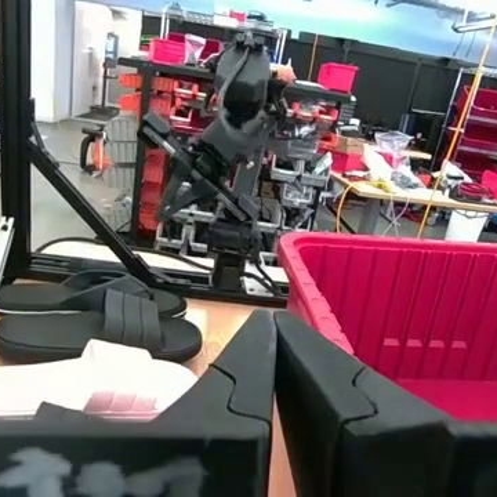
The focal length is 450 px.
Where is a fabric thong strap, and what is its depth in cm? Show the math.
Position in the image: (131, 329)
Opposite edges: (104, 313), (159, 327)
Size in the image = √((159 − 104)² + (327 − 313)²) = 57 px
Actual size ≈ 7.4 cm
Distance = focal length × actual size ÷ size in the image = 450 × 7.4 ÷ 57 = 58.4 cm
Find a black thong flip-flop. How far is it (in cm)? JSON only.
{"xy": [49, 337], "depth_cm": 57.5}
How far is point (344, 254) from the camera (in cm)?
53.9
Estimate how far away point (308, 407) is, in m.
0.073
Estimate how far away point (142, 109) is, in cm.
259.6
